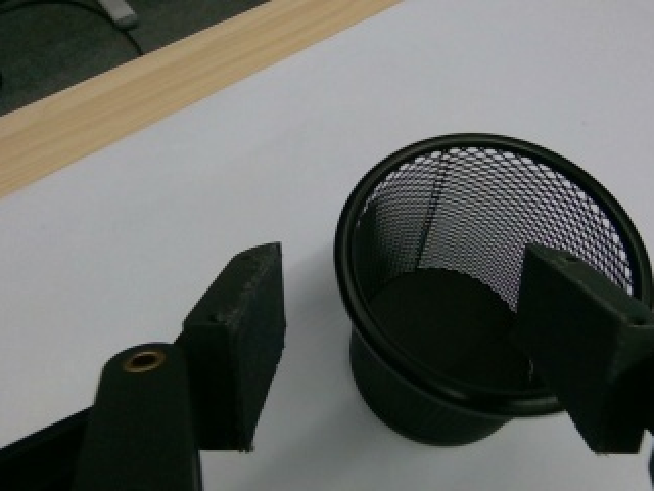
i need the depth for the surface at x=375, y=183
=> About 13.6 cm
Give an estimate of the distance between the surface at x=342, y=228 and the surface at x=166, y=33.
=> About 148.4 cm
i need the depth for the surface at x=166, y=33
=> About 137.9 cm
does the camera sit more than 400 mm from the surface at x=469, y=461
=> No
